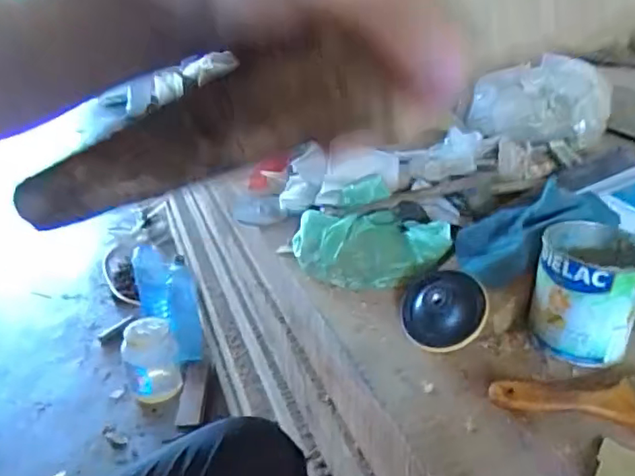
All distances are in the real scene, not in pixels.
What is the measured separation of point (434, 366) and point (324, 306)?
6.34 inches

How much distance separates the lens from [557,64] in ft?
2.939

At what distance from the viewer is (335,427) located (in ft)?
2.042

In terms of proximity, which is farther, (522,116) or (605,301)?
(522,116)

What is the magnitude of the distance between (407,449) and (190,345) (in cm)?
118.7

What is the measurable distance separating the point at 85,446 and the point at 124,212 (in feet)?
4.057

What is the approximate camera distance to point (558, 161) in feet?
2.750

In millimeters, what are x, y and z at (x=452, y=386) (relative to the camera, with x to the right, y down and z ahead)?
(125, 137, 490)

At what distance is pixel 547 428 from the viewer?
0.436m

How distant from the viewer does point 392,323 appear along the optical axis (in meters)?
0.579

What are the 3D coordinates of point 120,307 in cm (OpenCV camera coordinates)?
(-61.6, 21.8, 177.0)

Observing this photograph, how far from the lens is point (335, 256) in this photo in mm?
660

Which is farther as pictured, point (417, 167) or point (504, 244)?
point (417, 167)

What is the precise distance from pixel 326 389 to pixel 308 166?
0.374 m

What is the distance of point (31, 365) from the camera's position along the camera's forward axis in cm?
154.9

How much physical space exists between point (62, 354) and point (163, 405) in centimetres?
40.2

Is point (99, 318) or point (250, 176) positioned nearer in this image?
point (250, 176)

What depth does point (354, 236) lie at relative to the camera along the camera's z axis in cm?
69.1

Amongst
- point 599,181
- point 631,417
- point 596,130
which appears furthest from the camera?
point 596,130

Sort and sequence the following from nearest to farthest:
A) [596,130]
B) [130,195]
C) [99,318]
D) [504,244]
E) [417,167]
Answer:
1. [130,195]
2. [504,244]
3. [417,167]
4. [596,130]
5. [99,318]

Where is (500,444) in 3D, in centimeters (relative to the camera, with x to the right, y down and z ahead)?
(14.8, 16.7, 42.6)

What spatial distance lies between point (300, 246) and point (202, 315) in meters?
0.833

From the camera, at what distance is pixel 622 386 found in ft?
1.503
